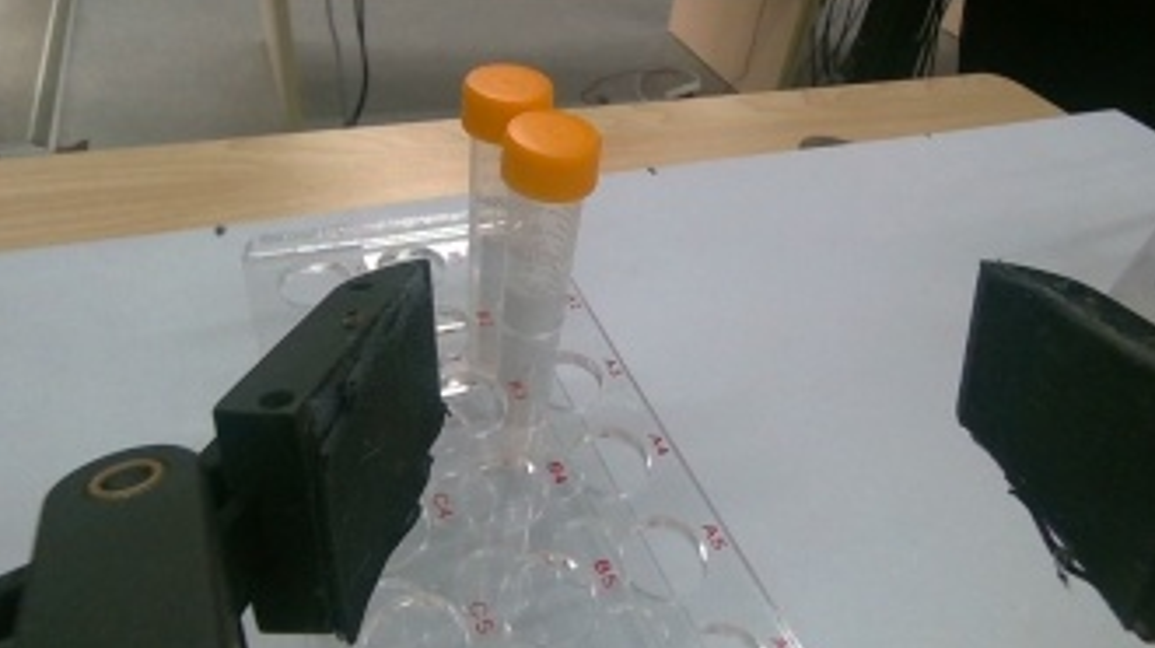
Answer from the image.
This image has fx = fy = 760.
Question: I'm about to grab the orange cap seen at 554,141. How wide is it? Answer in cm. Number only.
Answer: 2.0

